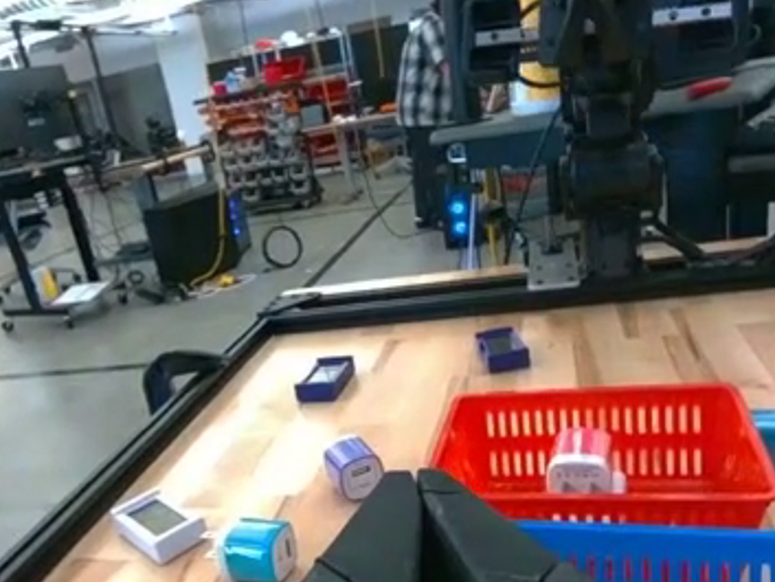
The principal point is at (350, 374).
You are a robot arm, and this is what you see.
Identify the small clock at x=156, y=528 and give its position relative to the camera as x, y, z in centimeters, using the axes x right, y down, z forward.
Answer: (-11.8, 9.4, 43.2)
